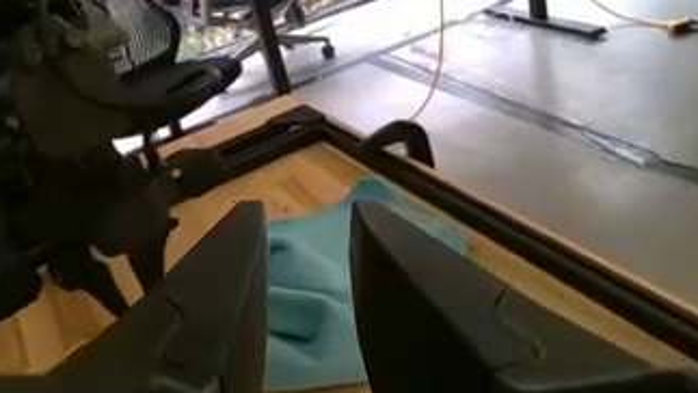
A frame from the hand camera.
**Question:** How far in the gripper's pointing direction does the turquoise cloth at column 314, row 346 lie beyond the fingertips?
**Answer:** approx. 13 inches

**Question:** Teleop question: on the wrist feed, do I drive up or down to aim at the turquoise cloth?
**Answer:** down

